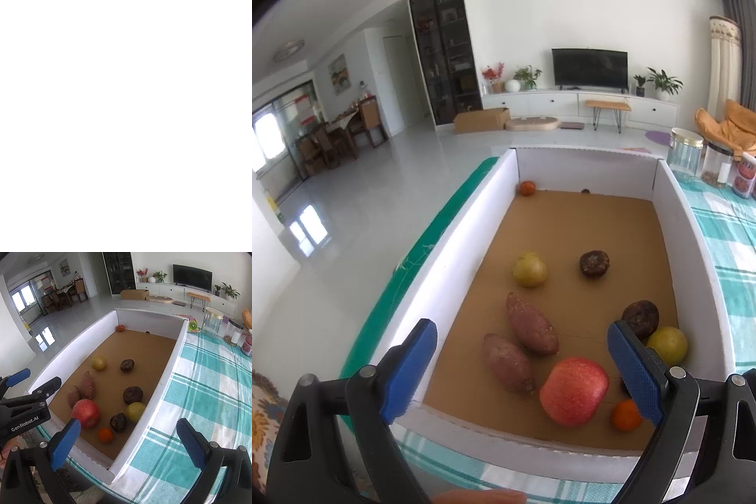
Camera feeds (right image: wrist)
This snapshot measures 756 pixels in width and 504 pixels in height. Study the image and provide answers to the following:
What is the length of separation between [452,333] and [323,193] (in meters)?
3.483

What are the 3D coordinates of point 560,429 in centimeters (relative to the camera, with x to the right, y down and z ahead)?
(5.3, 17.7, 18.6)

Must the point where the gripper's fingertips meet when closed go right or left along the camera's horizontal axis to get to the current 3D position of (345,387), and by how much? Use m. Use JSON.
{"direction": "left", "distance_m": 0.063}

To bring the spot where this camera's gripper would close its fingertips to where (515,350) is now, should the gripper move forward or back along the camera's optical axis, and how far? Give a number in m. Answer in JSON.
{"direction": "forward", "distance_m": 0.096}

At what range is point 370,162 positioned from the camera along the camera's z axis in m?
2.859

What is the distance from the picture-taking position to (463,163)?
2.091 metres

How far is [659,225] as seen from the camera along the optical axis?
362 mm

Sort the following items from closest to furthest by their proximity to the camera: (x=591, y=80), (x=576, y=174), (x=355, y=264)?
(x=576, y=174) → (x=355, y=264) → (x=591, y=80)

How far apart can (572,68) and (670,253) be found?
2.777m

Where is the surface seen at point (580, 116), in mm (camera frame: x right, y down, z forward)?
(854, -1576, 2339)

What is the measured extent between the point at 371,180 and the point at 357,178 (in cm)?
41.7

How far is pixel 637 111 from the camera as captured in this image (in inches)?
80.09

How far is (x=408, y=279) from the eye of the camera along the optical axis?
1.248ft

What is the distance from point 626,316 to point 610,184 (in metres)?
0.290

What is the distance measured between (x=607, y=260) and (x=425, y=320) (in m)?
0.260

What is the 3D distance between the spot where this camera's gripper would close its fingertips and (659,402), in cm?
8.7

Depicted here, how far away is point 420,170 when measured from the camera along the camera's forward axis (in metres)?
2.216

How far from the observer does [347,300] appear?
123.1 cm

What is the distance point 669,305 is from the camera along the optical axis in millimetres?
256

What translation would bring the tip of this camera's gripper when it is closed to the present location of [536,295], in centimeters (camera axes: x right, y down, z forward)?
(3.4, 2.0, 17.8)

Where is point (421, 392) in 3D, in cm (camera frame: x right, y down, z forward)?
(-9.7, 15.9, 22.8)

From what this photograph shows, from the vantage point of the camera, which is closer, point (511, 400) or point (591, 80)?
point (511, 400)

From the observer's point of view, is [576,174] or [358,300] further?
[358,300]

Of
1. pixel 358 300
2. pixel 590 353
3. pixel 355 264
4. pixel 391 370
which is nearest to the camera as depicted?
pixel 391 370

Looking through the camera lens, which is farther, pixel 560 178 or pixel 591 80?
pixel 591 80

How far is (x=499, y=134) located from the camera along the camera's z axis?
2.455 metres

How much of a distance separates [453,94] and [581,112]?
1658 mm
